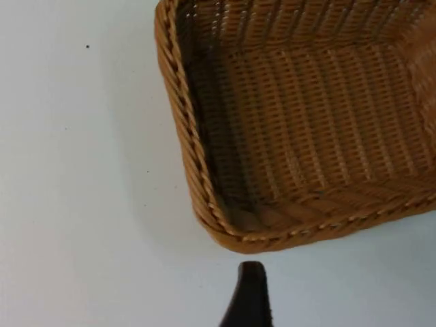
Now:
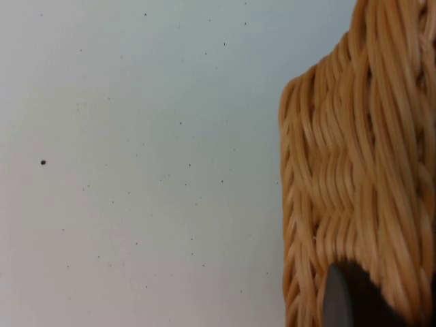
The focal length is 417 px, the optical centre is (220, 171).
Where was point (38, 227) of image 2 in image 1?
[101, 88]
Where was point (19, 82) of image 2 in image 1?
out of view
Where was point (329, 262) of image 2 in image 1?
moved
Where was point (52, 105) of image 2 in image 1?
[103, 11]
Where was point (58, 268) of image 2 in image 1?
[117, 113]
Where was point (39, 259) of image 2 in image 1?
[104, 108]
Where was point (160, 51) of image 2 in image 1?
out of view
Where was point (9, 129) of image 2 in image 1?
[77, 28]
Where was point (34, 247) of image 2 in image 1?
[100, 100]
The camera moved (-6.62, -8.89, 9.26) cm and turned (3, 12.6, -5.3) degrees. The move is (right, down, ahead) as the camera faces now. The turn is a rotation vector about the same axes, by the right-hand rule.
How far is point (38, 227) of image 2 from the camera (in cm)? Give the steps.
In image 1: (101, 88)
Lens distortion: small
Corrected for the turn = (101, 88) rotated by (-3, -12.6, 5.3) degrees = (4, 88)
Disparity in y = 88 - 227 = -139 px
Pixels from centre = 88 - 171 = -83 px
Depth = (focal length * move down - pixels from centre * move ahead) / disparity = (417 * (-8.89) - (-83) * 9.26) / (-139) = (-3707.13 - (-768.58)) / (-139) = -2938.55 / (-139) = 21.1 cm
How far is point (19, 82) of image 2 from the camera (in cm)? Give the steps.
In image 1: out of view, so can't triangulate
Estimated depth ~ 22.6 cm
